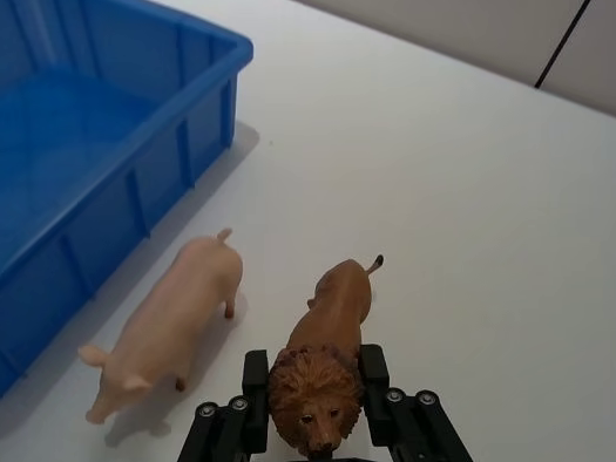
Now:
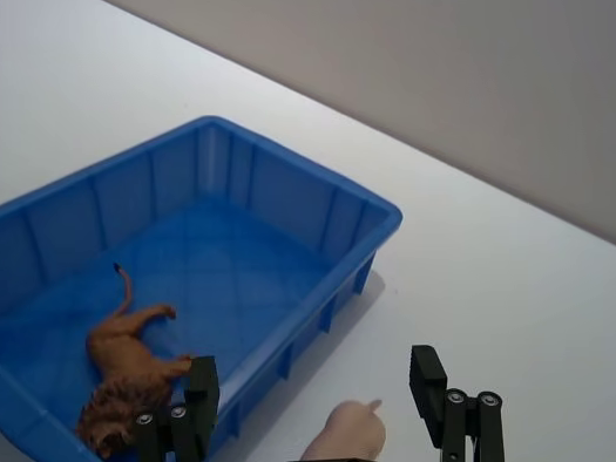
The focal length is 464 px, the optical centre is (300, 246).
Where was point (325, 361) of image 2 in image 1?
[193, 216]
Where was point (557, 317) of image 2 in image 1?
[440, 146]
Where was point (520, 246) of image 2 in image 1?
[404, 86]
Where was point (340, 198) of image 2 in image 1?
[186, 39]
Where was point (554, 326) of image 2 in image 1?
[436, 155]
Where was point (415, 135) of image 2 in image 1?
out of view
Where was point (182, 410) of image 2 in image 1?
on the gripper
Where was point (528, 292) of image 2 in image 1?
[411, 127]
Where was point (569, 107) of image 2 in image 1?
out of view
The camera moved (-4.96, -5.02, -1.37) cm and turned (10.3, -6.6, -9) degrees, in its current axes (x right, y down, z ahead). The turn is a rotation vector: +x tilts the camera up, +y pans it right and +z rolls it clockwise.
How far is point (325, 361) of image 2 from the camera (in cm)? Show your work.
In image 1: (193, 216)
Lens distortion: small
Without the rotation = (193, 216) rotated by (-10.3, 6.6, 9) degrees = (247, 287)
Disparity in x = 247 - 325 = -78 px
Pixels from centre = 247 - 300 = -53 px
Depth = (focal length * move right - pixels from centre * move ahead) / disparity = (464 * (-4.96) - (-53) * (-1.37)) / (-78) = (-2301.44 - 72.61) / (-78) = -2374.05 / (-78) = 30.4 cm
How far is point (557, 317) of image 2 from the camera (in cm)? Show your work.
In image 1: (440, 146)
Lens distortion: small
Without the rotation = (440, 146) rotated by (-10.3, 6.6, 9) degrees = (505, 256)
Disparity in y = 256 - 317 = -61 px
Pixels from centre = 256 - 246 = 10 px
Depth = (focal length * move down - pixels from centre * move ahead) / disparity = (464 * (-5.02) - 10 * (-1.37)) / (-61) = (-2329.28 - (-13.7)) / (-61) = -2315.58 / (-61) = 38.0 cm
